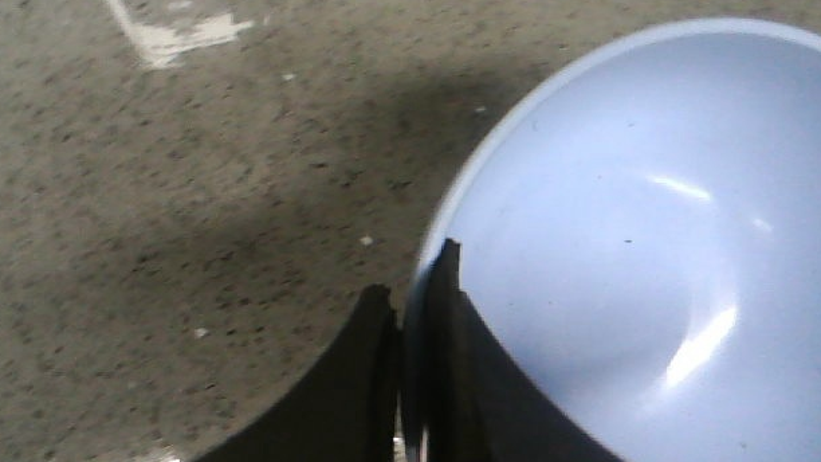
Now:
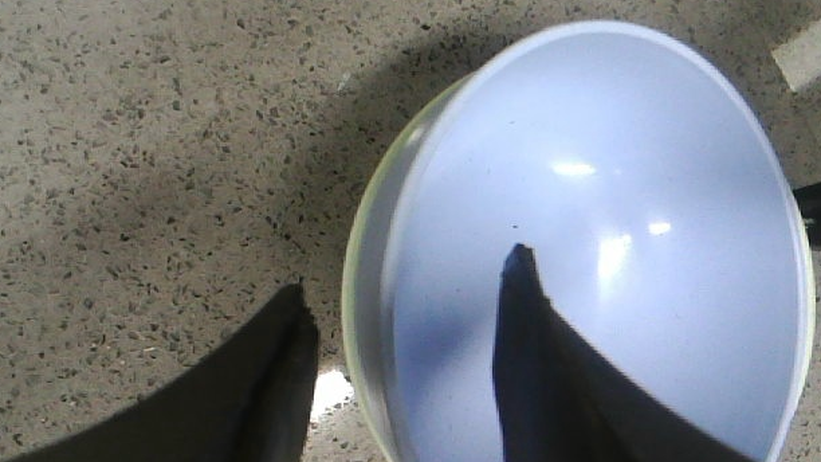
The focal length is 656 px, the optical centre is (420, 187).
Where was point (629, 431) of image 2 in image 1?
on the gripper
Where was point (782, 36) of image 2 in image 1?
out of view
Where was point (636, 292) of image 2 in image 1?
out of view
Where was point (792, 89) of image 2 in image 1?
out of view
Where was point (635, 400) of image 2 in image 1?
on the gripper
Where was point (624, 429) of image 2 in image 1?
on the gripper
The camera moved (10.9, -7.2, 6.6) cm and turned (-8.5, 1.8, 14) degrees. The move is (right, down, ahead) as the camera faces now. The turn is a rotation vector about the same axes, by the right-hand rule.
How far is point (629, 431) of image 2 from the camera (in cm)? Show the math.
Match in image 1: it moves with the camera, so can't triangulate
Estimated depth: about 7.7 cm
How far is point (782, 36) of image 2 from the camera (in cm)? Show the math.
Match in image 1: out of view, so can't triangulate
Estimated depth: about 25.8 cm
